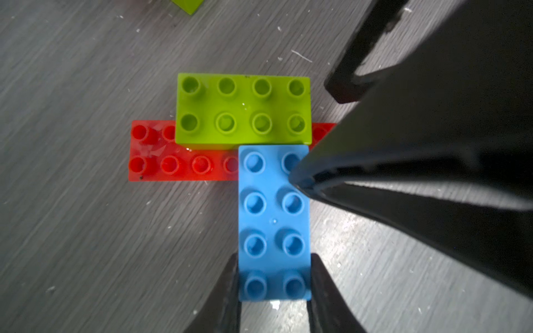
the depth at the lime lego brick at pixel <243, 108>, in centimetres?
Around 8.4 centimetres.
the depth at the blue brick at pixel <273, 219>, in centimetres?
Around 8.1 centimetres.
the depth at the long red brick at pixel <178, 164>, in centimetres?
Around 9.4 centimetres.
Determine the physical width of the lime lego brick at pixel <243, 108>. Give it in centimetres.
3.0 centimetres or so.
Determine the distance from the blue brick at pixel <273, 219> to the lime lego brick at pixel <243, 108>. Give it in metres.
They're about 0.048 metres apart.
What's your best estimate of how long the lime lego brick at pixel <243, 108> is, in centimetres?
Roughly 6.2 centimetres.
